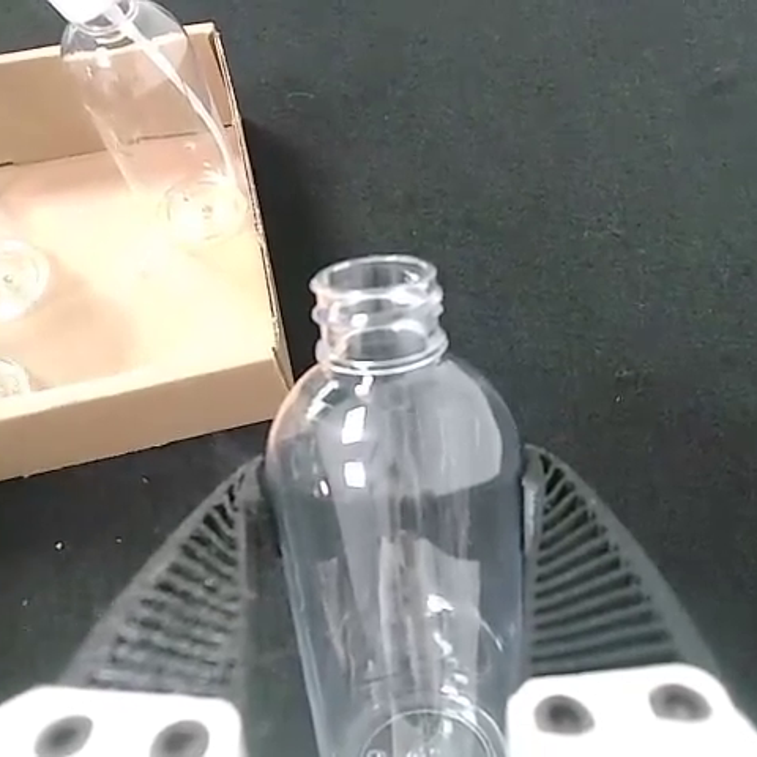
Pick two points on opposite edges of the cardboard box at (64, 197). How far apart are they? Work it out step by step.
Real size ≈ 16.8 cm
Edges: (37, 50), (112, 455)
Apparent size = √((112 - 37)² + (455 - 50)²) = 412 px
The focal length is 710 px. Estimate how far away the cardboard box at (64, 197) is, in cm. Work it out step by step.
Depth = focal length × real size / apparent size = 710 × 16.8 / 412 = 29.0 cm
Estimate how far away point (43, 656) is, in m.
0.239
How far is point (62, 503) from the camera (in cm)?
26.0
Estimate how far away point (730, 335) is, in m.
0.279
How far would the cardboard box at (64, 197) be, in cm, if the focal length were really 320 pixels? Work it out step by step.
Depth = focal length × real size / apparent size = 320 × 16.8 / 412 = 13.0 cm
